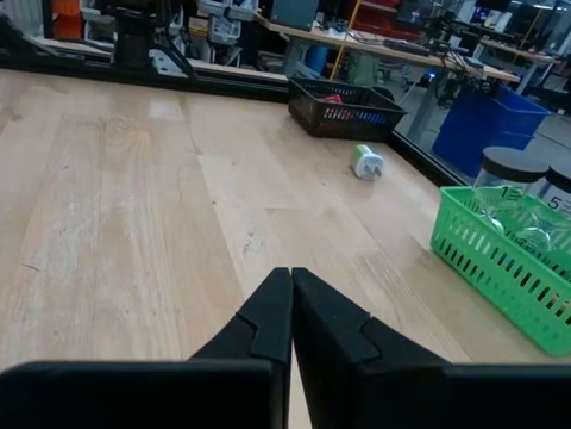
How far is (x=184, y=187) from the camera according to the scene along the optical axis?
1.145 feet

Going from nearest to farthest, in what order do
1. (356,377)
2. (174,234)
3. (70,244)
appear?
(356,377)
(70,244)
(174,234)

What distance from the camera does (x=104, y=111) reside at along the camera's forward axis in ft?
1.45

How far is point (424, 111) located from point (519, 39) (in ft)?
7.88

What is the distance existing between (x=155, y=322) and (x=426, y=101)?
302.5 centimetres

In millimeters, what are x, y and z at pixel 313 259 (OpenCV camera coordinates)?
(22, 36, 311)

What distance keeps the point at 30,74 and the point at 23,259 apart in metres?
0.37

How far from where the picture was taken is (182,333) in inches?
8.61

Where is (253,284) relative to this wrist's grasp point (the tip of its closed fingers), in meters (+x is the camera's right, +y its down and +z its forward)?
(-0.023, 0.029, 0.160)

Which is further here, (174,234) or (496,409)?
(174,234)

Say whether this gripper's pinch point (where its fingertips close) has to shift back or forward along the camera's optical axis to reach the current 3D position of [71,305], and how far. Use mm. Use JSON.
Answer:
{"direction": "forward", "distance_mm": 103}

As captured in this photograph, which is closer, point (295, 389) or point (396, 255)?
point (295, 389)

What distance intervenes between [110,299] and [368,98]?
532mm

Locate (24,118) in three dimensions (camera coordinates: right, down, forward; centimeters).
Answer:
(-27.2, -10.0, 37.7)

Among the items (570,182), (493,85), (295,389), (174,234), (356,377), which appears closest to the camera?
(356,377)

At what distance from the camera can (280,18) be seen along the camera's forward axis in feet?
6.50

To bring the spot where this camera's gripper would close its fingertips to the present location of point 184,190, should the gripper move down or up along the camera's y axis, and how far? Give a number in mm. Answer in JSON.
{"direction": "up", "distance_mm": 42}

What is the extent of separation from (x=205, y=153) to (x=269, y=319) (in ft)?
1.20

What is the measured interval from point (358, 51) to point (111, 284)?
7.229ft

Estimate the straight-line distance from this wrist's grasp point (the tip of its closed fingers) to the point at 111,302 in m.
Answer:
0.16

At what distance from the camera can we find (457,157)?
122.29 inches

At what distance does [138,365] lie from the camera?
34mm

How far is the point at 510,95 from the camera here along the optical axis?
2.89m

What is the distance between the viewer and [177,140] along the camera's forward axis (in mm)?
428

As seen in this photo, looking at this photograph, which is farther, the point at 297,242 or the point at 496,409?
the point at 297,242

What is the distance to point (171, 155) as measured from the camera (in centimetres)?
39.5

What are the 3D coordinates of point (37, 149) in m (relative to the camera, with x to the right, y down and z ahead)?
(-0.229, -0.060, 0.336)
